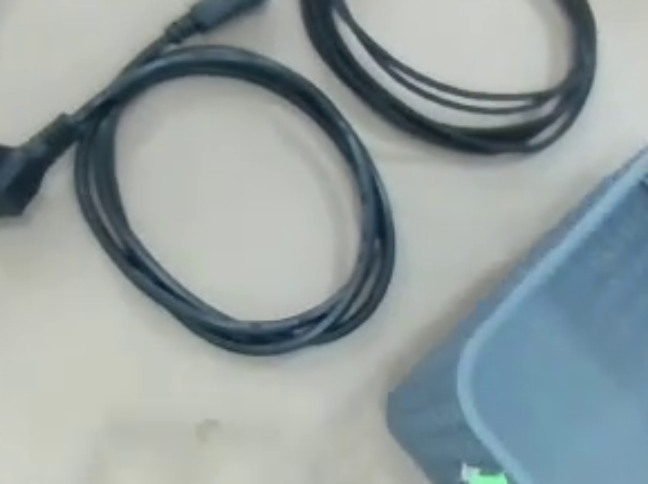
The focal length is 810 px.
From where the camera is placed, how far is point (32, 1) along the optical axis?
0.396m

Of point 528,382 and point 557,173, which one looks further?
point 557,173

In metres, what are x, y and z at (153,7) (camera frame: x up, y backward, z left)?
(0.123, -0.408, 0.088)

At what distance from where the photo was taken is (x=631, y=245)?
0.426 m

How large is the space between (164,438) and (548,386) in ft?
0.621

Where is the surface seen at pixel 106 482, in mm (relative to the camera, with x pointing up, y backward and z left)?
(-108, -345, 97)

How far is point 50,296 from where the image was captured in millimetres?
361

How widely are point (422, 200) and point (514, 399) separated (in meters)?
0.110

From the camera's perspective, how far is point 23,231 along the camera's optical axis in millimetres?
366

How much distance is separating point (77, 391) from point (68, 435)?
21 mm

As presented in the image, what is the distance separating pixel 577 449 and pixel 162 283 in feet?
0.724

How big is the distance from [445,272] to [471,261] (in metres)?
0.016

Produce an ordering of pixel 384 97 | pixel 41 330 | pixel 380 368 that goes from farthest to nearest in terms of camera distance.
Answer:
pixel 384 97 > pixel 380 368 > pixel 41 330

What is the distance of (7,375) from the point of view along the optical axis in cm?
34.8

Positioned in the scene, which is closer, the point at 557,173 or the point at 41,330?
the point at 41,330

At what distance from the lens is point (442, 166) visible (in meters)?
0.418

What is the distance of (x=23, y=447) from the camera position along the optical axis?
0.342 meters

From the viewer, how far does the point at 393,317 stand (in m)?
0.392

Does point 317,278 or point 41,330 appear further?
point 317,278

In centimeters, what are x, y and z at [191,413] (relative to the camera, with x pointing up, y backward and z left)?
(-7.8, -36.1, 6.0)

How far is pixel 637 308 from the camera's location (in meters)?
0.418

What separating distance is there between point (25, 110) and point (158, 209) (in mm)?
84

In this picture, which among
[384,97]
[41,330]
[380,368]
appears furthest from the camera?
[384,97]
